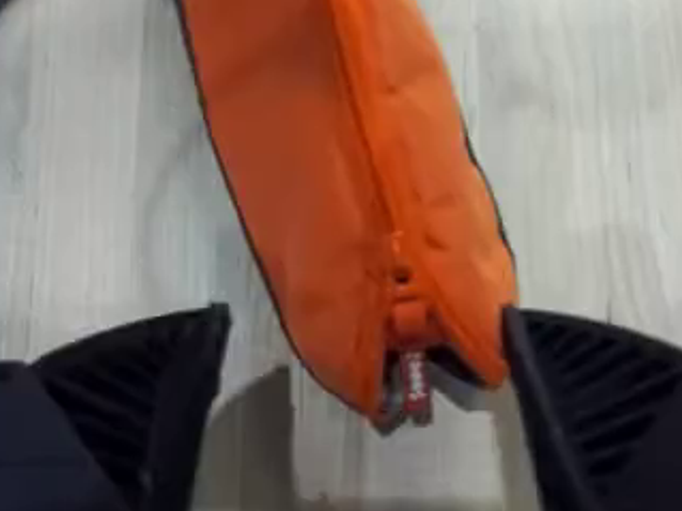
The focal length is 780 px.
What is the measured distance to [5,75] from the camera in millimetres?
326

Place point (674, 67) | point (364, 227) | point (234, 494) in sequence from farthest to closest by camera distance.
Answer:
point (674, 67) > point (234, 494) > point (364, 227)

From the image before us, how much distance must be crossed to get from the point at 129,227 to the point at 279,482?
0.373ft

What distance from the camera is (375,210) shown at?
21.3 cm

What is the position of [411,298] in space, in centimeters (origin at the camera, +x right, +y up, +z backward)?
(1.9, -1.1, -20.9)

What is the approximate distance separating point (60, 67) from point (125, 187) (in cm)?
6.0

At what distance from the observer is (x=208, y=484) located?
28.6 cm

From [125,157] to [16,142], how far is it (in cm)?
4.6

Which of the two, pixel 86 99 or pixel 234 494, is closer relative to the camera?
pixel 234 494

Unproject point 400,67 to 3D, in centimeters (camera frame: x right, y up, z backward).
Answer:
(1.7, 5.3, -21.9)

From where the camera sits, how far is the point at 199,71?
0.914ft

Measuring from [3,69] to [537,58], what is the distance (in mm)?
219

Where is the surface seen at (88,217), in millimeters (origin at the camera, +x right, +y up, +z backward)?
(-99, 15, -310)

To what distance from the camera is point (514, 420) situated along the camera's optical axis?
0.283 meters

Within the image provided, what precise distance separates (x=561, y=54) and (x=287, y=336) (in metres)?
0.158

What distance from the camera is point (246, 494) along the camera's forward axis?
0.284m

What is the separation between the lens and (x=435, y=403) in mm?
286

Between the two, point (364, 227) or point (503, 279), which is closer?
point (364, 227)

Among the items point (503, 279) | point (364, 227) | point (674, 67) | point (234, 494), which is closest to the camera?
point (364, 227)

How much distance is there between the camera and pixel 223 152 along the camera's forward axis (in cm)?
27.5

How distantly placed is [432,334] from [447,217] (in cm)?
3.3

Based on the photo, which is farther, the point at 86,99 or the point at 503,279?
the point at 86,99

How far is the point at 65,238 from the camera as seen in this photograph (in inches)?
12.16
